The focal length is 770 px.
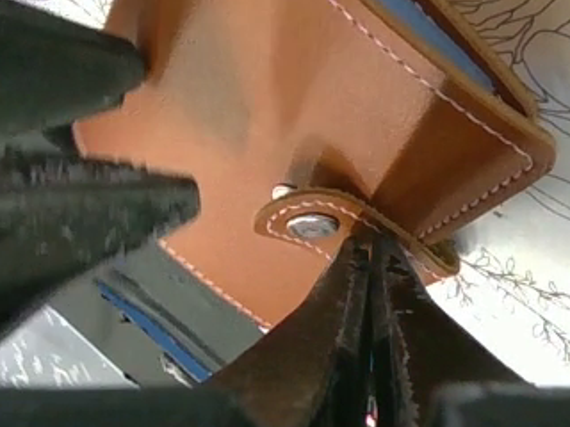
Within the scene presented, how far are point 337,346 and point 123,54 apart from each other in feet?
0.25

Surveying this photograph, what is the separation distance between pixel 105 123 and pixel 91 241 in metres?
0.05

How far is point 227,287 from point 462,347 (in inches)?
4.09

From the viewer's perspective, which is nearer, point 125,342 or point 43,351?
point 125,342

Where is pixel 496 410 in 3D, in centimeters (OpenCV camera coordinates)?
(0.9, 0.9, 3.3)

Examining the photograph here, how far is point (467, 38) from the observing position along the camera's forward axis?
0.12 meters

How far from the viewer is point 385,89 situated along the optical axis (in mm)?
119

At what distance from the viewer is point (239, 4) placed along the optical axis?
0.13 metres

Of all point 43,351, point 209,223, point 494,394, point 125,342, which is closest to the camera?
point 494,394

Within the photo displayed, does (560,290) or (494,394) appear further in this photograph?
(560,290)

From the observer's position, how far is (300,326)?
0.10 m

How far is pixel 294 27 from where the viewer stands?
0.12 meters

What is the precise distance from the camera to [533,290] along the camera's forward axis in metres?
0.15

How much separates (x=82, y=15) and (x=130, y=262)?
0.10m

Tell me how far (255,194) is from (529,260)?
5.6cm

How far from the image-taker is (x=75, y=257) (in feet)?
0.43

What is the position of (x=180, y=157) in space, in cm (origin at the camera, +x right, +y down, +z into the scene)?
(-2.1, -1.2, 16.5)

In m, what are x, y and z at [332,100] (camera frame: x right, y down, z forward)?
(0.008, -0.019, 0.128)

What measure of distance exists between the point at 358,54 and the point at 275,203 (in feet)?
0.14

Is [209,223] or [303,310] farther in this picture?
[209,223]

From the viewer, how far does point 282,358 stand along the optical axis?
9.2 cm

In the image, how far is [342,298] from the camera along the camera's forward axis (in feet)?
0.37

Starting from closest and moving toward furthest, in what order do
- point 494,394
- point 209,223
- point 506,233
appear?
point 494,394 → point 506,233 → point 209,223
